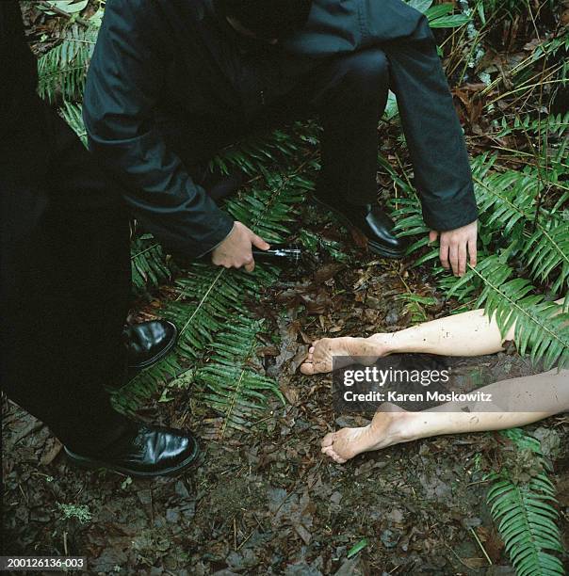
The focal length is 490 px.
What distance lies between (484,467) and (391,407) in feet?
2.00

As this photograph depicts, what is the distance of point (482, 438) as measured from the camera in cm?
273

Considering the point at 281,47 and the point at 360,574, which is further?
the point at 360,574

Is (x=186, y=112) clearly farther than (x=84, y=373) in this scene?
Yes

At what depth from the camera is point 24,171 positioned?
175cm

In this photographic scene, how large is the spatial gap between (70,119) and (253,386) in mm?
2087

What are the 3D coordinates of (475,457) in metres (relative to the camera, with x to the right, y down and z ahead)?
(1.06, 0.94, 2.71)

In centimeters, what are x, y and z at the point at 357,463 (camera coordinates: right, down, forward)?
(41, 99, 276)

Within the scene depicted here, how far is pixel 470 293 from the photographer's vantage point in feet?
9.64

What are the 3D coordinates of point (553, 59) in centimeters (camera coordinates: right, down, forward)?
(185, -158, 337)

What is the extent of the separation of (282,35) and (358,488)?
230 cm

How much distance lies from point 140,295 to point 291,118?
144cm

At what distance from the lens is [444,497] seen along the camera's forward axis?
270cm

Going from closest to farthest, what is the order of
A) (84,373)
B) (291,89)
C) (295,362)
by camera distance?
1. (84,373)
2. (291,89)
3. (295,362)

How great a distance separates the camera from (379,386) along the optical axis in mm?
2920

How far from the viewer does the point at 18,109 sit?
1726 millimetres

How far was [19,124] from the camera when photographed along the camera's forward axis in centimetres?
175

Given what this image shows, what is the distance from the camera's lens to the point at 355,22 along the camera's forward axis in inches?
86.0

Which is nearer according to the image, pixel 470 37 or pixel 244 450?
pixel 244 450

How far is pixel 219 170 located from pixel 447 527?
246 cm

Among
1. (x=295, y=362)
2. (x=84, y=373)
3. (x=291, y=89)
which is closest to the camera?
(x=84, y=373)

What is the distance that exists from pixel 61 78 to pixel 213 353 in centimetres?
208

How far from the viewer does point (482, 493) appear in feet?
8.80
